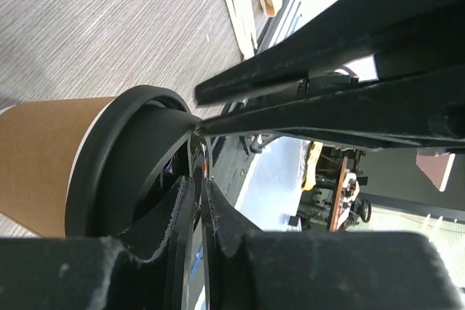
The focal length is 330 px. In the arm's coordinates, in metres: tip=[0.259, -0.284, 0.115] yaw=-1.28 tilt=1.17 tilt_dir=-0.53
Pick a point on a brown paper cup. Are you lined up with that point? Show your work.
Brown paper cup: at (23, 151)
Spot straight below the gripper: (45, 155)
Error right in the image ≈ -0.047 m
Error up in the image ≈ 0.018 m
Image right, in the arm's axes = (cos(yaw), sin(yaw)) = (cos(-1.28), sin(-1.28)) = (0.287, -0.958)
Image up, in the arm's axes = (-sin(yaw), cos(yaw)) = (0.958, 0.287)
Move = error right × image right + error up × image up = -0.047 × (0.287, -0.958) + 0.018 × (0.958, 0.287) = (0.004, 0.050) m
Goal = tip + move = (0.259, -0.284) + (0.004, 0.050) = (0.263, -0.234) m
Distance to move = √(0.004² + 0.050²) = 0.050 m
Lined up (within 0.02 m)? 0.050 ≥ 0.02, so no
